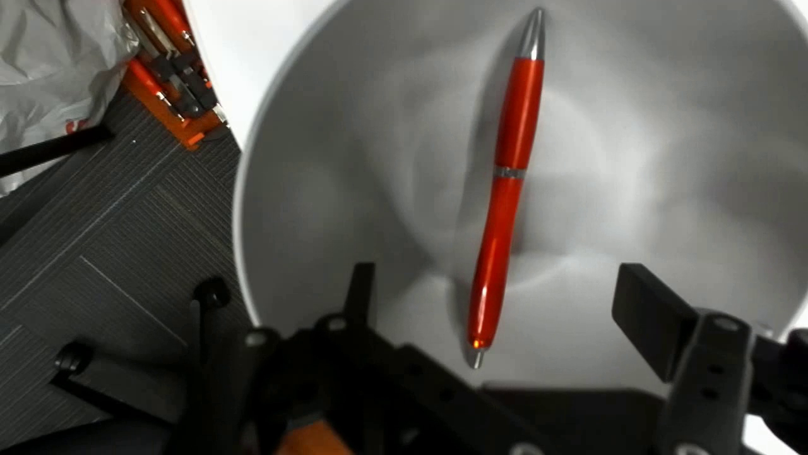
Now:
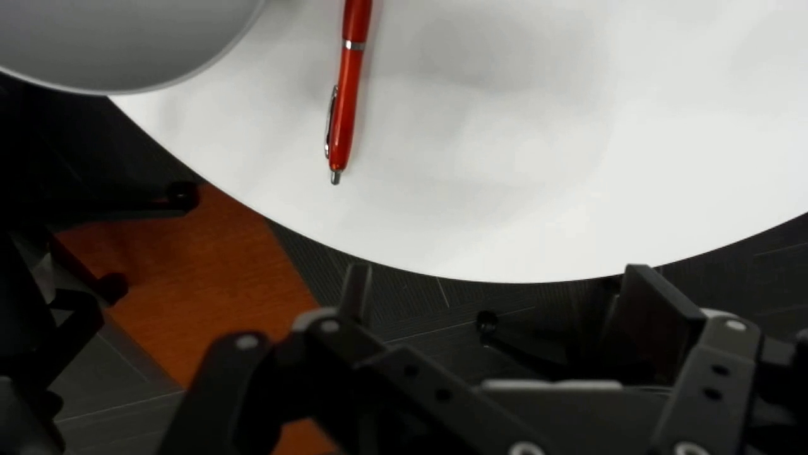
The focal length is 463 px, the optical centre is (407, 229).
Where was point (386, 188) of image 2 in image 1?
hidden
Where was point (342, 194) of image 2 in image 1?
hidden
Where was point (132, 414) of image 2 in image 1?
out of view
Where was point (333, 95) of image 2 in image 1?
hidden
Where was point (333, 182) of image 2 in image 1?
hidden
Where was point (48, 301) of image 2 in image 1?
out of view
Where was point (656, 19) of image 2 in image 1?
out of view
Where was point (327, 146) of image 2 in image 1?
hidden
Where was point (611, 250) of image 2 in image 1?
out of view
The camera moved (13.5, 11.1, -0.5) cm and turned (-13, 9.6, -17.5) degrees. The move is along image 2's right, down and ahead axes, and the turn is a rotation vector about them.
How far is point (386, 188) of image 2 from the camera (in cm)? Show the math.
In image 1: hidden, so can't triangulate
Depth by eye ≈ 30.1 cm
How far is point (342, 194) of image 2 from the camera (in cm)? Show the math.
In image 1: hidden, so can't triangulate
Depth by eye ≈ 30.0 cm
